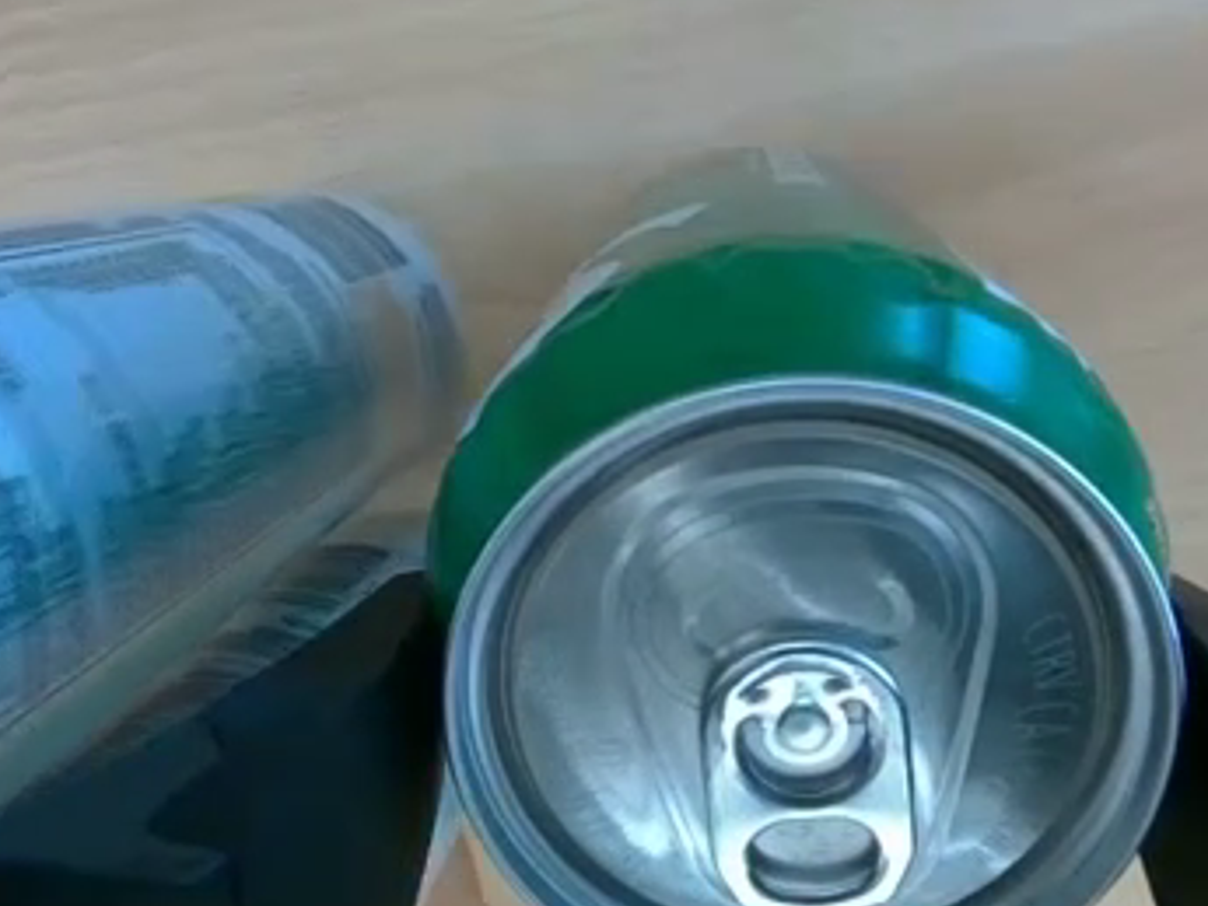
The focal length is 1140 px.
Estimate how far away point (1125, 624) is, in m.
0.080
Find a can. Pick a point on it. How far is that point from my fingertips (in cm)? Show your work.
Where the fingertips would meet: at (738, 622), depth ≈ 11.0 cm
Can: at (800, 554), depth ≈ 8.2 cm
Ahead = object depth - fingertip depth = 8.2 - 11.0 = -2.8 cm
Right of the fingertips ≈ 0.2 cm
Down from the fingertips ≈ -1.0 cm
Total distance = √(ahead² + right² + down²) = √((-2.8)² + 0.2² + (-1.0)²) = 3.0 cm
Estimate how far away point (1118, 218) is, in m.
0.193
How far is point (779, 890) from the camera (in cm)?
8.5
